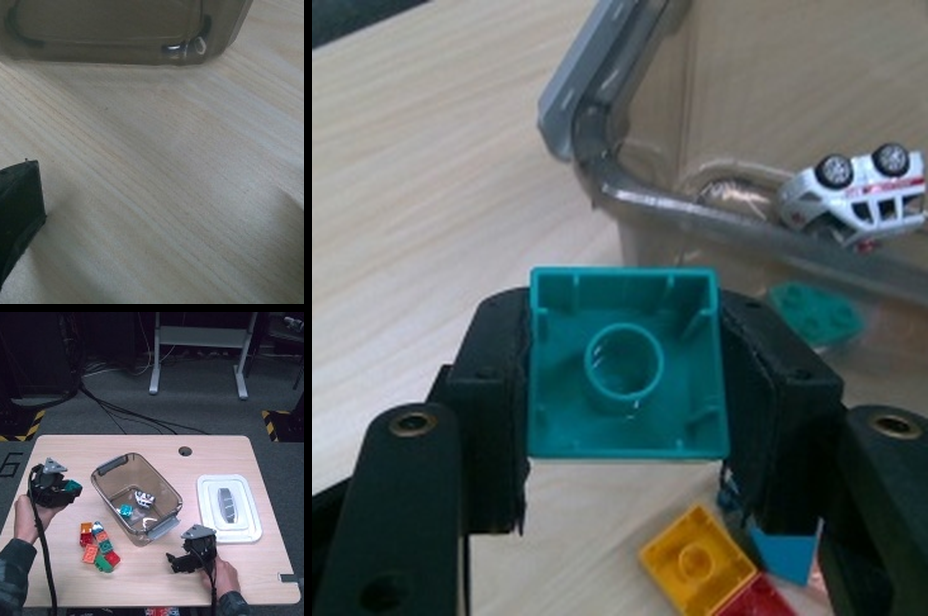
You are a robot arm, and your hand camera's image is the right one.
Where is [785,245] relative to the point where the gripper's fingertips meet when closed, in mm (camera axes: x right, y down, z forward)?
(43, -24, 33)

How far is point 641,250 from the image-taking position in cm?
19.3

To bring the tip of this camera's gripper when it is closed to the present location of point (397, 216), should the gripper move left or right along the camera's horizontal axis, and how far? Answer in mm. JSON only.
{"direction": "left", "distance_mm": 126}

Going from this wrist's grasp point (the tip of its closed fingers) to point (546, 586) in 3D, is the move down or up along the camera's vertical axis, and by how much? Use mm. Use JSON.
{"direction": "down", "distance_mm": 106}

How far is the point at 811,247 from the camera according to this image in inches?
5.76

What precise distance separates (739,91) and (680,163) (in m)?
0.063

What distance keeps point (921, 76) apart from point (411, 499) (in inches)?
15.98

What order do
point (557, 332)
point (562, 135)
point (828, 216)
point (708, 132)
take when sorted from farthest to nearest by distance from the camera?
1. point (708, 132)
2. point (828, 216)
3. point (562, 135)
4. point (557, 332)

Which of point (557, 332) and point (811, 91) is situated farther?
point (811, 91)

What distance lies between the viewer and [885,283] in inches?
5.58

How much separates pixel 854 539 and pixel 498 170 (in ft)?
0.961

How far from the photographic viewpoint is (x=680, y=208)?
15.0 centimetres

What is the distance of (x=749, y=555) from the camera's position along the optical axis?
218mm

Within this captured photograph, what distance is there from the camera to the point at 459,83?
35.8cm

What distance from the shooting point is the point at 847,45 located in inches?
14.63

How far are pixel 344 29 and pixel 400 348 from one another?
1.403 m

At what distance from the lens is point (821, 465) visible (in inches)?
3.08

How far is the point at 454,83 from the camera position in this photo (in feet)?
1.174

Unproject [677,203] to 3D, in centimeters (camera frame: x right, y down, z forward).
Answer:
(1.5, -2.8, 15.0)

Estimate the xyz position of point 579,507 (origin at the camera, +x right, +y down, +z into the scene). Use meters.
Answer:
(-0.017, 0.086, 0.239)

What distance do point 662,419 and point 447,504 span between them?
0.046 meters

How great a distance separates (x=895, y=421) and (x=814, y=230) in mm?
216

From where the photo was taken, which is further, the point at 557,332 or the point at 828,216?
the point at 828,216

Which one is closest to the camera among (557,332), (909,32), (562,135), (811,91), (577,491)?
(557,332)

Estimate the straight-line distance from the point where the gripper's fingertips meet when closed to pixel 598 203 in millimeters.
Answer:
57

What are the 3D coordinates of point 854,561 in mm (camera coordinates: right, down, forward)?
(28, 31, 70)

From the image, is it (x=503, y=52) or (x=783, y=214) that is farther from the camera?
(x=503, y=52)
